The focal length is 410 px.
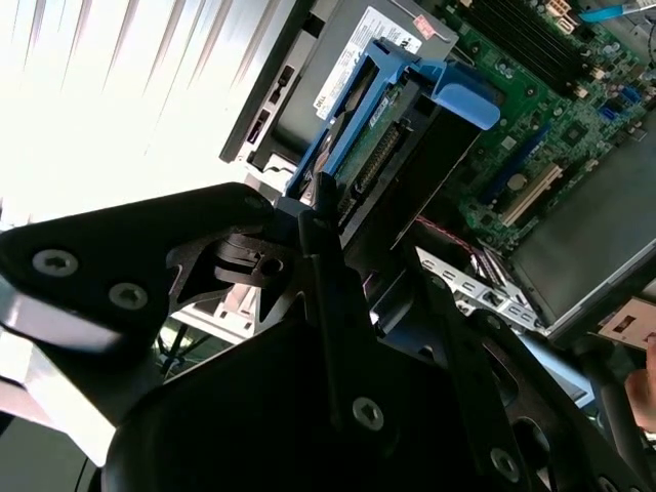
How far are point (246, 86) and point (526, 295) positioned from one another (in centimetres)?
37.5

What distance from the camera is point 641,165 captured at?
0.402 metres

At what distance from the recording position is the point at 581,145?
17.28 inches

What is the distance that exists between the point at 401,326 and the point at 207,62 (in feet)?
1.308

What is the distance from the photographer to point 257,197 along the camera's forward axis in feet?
0.366

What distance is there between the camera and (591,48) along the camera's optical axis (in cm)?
39.0

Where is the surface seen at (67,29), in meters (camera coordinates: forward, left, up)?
(0.407, 0.264, 0.218)

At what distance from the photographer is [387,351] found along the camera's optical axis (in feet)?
0.277

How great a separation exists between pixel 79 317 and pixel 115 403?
0.048 ft

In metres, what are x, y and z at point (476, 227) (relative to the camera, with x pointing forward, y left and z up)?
(0.493, -0.182, 0.021)

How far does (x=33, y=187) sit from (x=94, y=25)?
22.1 cm

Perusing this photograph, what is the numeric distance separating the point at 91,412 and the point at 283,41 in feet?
0.819

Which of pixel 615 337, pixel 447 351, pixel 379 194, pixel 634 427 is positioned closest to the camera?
pixel 447 351

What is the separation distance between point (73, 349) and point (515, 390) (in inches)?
3.91

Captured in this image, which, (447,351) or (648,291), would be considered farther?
(648,291)

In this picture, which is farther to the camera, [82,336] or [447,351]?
[447,351]

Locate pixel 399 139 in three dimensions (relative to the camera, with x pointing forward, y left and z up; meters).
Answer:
(0.127, -0.023, 0.033)

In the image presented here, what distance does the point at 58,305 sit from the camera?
0.062 meters

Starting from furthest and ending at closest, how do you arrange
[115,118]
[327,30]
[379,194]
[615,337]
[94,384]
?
[615,337] > [115,118] > [327,30] > [379,194] > [94,384]

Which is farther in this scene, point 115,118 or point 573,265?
point 115,118

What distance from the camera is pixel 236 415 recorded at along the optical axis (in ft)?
0.209

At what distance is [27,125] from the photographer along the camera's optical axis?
18.07 inches

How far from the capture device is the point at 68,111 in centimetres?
45.0
